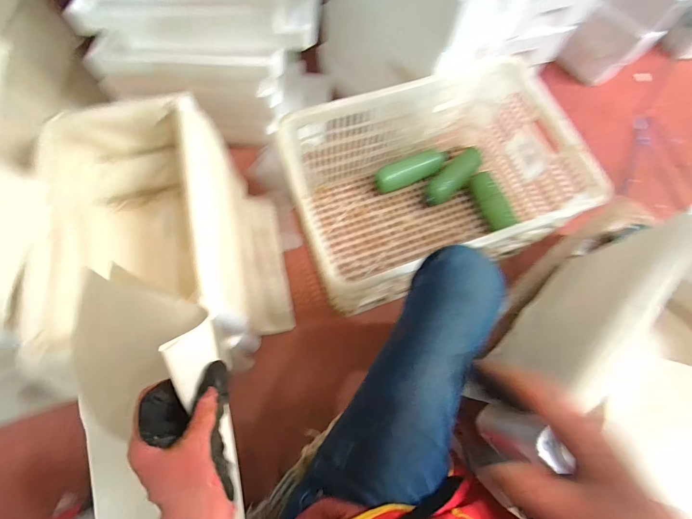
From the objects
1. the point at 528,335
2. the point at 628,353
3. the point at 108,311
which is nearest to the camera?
the point at 108,311

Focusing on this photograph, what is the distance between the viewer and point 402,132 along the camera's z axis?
0.87 meters

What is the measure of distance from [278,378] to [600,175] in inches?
32.53

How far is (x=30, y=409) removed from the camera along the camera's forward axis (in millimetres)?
797

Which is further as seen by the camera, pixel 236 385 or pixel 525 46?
pixel 525 46

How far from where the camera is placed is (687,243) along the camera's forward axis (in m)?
0.44

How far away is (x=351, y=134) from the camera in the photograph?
0.79 m

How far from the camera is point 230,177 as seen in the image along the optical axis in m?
0.78

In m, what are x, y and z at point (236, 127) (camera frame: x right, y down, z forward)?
(-0.298, -0.360, 0.890)

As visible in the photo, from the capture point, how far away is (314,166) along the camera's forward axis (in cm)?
86.9

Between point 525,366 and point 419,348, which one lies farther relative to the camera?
point 525,366

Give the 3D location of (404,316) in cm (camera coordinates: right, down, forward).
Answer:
(8.0, 7.6, 44.4)

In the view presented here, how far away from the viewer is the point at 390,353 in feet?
1.44

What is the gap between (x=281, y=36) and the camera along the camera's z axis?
2.262 ft

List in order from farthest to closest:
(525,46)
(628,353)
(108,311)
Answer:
(525,46), (628,353), (108,311)

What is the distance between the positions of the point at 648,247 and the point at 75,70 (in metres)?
1.36

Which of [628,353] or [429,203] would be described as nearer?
[628,353]

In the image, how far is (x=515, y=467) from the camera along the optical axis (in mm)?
217

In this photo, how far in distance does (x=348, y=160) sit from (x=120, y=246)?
57.1 centimetres

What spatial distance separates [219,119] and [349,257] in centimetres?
50.2

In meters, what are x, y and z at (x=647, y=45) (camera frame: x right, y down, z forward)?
(0.911, -0.647, 0.989)

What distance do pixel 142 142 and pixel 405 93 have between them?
1.899ft

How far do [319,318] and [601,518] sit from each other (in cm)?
69.6
